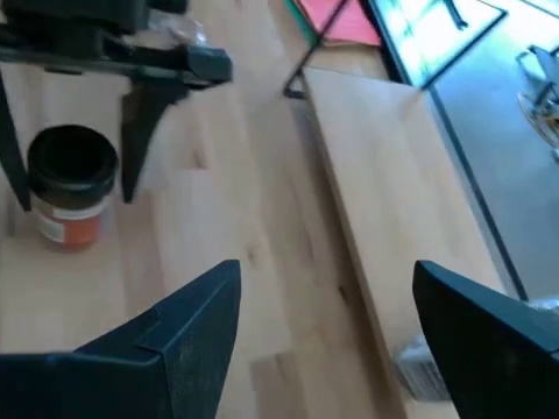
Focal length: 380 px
Depth of the jar at (71, 191) from the viewer (mm)? Digits only.
=> 210
Depth of the spot at pixel (126, 231) from the viewer (mm)? Digits only.
=> 310
Depth of the spot at pixel (351, 108) from the viewer (mm)? Digits only.
=> 432
Depth of the spot at pixel (33, 126) from the viewer (mm)? Digits only.
=> 311
Depth of the spot at pixel (247, 257) from the viewer (mm)? Digits only.
=> 349
Depth of the spot at pixel (9, 271) from the viewer (mm)? Digits only.
=> 265
